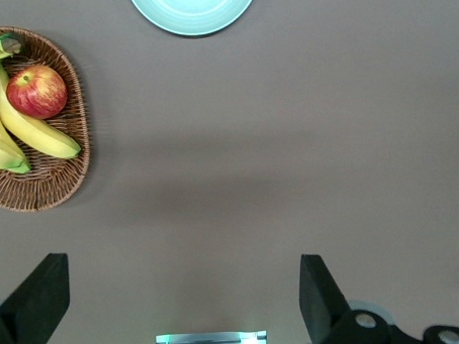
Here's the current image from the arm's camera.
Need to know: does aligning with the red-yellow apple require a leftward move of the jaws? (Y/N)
Y
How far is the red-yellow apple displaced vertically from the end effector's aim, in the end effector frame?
Nudge it 60 mm up.
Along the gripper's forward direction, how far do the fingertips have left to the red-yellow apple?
371 mm ahead.
